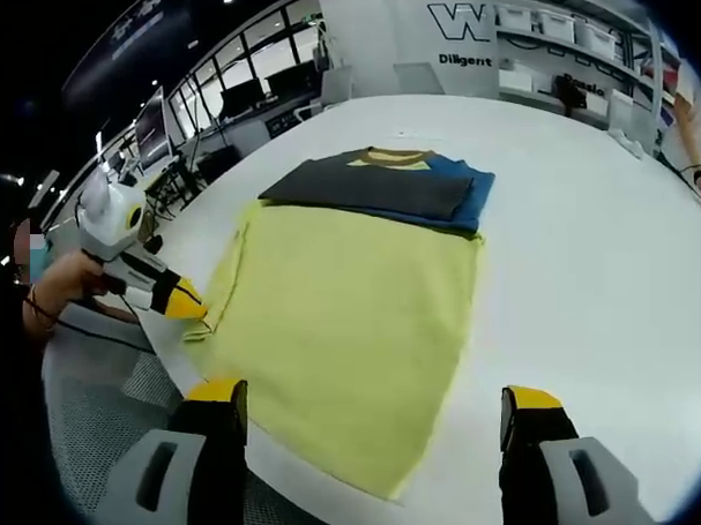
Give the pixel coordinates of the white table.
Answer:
(587, 253)

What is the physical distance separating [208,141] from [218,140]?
241 millimetres

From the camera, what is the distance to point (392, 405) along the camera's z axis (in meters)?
0.140

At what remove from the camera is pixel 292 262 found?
0.262 m

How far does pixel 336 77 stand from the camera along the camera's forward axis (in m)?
1.741

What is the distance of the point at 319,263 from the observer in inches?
9.85

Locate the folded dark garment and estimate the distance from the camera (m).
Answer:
(379, 186), 0.318 m

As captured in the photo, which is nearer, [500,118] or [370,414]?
[370,414]

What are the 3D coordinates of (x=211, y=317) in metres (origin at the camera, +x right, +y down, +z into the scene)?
(-0.156, 0.060, 0.236)

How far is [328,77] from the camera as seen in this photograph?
1.786 metres

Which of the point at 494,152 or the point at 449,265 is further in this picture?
the point at 494,152

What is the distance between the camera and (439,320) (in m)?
0.174

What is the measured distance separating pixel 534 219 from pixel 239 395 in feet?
1.024

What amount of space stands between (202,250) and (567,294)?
1.560 feet

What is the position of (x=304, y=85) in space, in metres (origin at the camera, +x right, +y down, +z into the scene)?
(-0.588, -2.123, 2.322)

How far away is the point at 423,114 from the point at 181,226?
68.7 cm

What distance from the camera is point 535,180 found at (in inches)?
10.68

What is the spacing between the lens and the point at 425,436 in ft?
0.391
